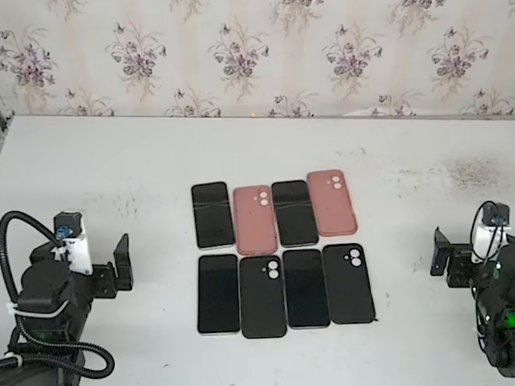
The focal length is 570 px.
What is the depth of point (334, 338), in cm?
92.8
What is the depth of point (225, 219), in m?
1.060
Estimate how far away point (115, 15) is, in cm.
112.4
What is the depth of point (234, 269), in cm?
98.8
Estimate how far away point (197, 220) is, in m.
1.059
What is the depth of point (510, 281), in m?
0.731
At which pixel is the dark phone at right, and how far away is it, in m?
(210, 201), 1.087 m
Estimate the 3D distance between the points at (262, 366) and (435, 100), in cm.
71.9
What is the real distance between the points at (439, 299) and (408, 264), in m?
0.078
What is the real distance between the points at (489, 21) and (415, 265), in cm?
51.3
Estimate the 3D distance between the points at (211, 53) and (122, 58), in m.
0.187
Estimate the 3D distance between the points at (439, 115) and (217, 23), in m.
0.534
